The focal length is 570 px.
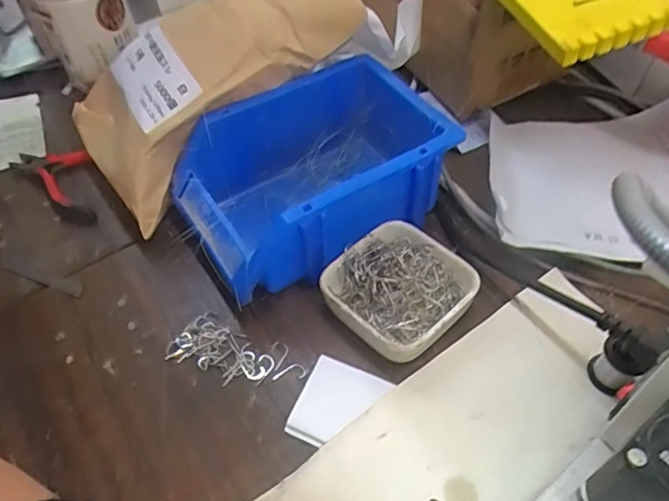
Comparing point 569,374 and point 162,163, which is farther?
point 162,163

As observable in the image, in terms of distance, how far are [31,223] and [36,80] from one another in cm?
18.2

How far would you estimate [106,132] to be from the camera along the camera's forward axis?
432mm

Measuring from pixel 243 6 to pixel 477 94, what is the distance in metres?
0.206

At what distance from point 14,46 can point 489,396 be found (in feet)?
1.831

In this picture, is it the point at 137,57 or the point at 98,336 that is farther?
the point at 137,57

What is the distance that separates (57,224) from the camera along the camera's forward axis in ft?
1.492

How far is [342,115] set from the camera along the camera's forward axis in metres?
0.449

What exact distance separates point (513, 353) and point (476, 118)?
228mm

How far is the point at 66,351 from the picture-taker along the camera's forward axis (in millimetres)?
379

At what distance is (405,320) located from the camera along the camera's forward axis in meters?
0.354

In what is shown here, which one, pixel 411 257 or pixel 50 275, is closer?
pixel 411 257

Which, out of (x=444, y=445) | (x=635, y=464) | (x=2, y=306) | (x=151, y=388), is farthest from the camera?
(x=2, y=306)

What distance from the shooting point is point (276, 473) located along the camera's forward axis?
32.4 cm

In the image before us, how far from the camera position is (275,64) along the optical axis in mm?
404

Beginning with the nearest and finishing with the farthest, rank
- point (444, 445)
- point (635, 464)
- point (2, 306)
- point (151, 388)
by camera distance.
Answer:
point (635, 464), point (444, 445), point (151, 388), point (2, 306)

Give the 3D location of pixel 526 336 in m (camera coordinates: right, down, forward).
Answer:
(0.124, 0.056, 0.368)

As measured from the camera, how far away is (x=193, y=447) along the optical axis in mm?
333

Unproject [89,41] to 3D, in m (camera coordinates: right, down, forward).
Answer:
(-0.226, -0.193, 0.525)

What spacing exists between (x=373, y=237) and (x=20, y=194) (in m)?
0.306

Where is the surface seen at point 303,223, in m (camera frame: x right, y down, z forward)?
(-0.019, -0.017, 0.346)

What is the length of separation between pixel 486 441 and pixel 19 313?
1.061 ft

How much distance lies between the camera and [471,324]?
1.226 ft
